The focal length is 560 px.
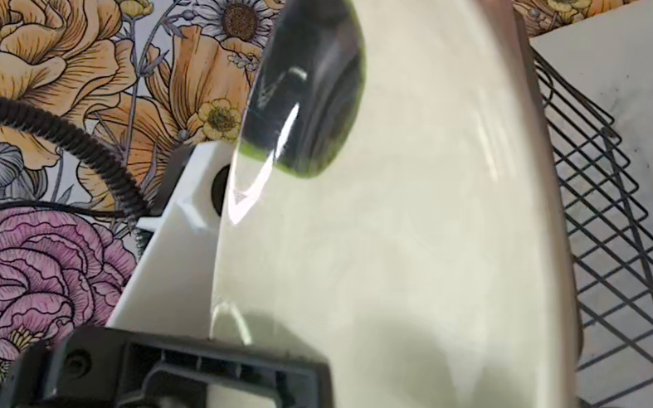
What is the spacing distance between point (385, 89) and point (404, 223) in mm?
28

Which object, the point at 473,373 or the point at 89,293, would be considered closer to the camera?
the point at 473,373

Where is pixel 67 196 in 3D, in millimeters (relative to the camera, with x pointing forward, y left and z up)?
(756, 322, 15)

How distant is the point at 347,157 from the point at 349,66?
0.068 feet

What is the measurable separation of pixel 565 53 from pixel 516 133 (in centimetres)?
59.1

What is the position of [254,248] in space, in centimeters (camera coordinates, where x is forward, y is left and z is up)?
(17.6, 2.1, -1.1)

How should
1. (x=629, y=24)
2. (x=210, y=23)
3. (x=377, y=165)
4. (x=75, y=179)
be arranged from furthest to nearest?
1. (x=210, y=23)
2. (x=75, y=179)
3. (x=629, y=24)
4. (x=377, y=165)

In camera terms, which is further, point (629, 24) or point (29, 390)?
point (629, 24)

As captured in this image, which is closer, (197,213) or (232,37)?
(197,213)

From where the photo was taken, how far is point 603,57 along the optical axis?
0.53 m

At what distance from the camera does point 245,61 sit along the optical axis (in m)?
0.84

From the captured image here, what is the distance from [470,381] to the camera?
0.09 m

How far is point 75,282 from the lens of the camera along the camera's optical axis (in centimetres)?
75.8

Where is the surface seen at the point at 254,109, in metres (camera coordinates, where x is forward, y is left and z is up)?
(0.172, 0.021, 0.028)

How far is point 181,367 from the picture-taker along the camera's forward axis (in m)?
0.17

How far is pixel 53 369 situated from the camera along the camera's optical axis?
0.18 m

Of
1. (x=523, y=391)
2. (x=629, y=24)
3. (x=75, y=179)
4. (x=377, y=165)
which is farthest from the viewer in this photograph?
(x=75, y=179)

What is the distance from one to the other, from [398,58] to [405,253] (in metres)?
0.04

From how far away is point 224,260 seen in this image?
7.45 inches

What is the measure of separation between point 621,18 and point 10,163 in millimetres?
730

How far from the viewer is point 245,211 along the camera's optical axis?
182 millimetres

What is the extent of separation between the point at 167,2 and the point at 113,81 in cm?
12.9

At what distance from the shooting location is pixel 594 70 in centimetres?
53.3
